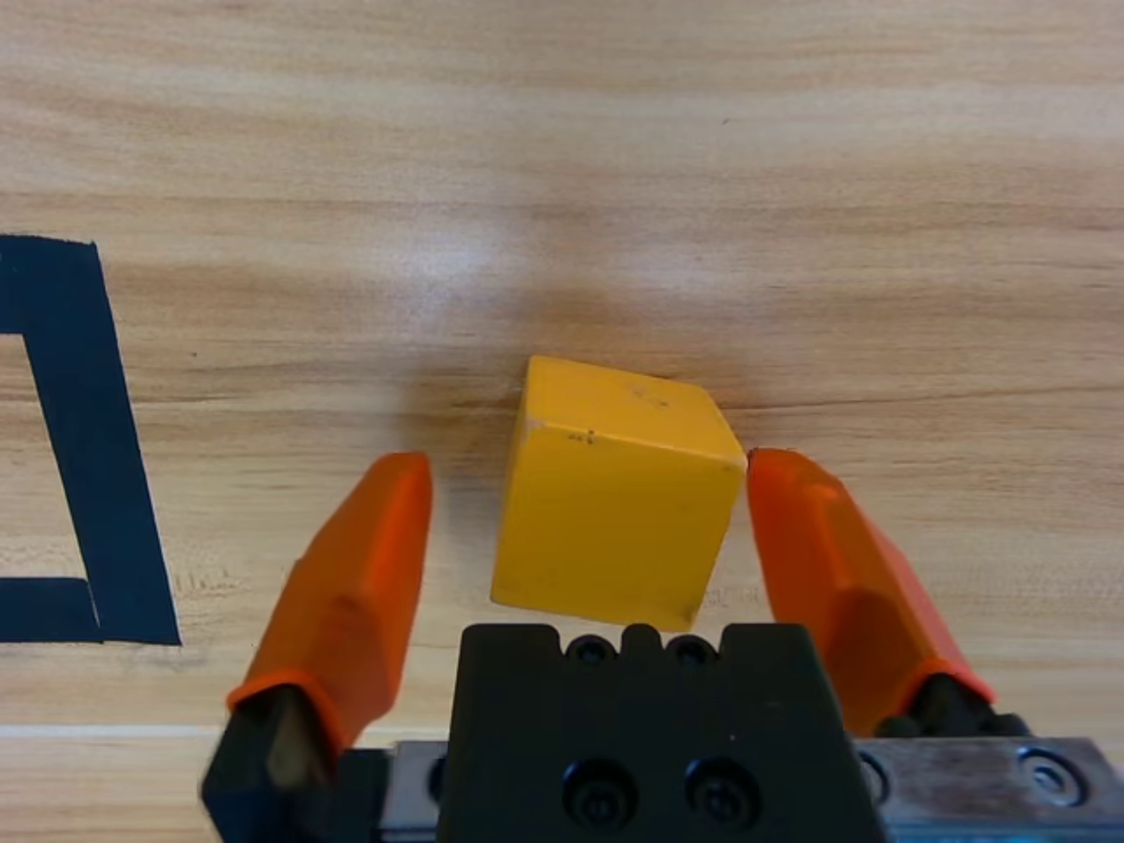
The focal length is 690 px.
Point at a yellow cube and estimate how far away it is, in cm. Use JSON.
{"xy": [626, 466], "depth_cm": 11.8}
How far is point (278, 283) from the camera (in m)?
0.14
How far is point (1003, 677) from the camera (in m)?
0.19
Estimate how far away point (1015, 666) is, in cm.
19.0
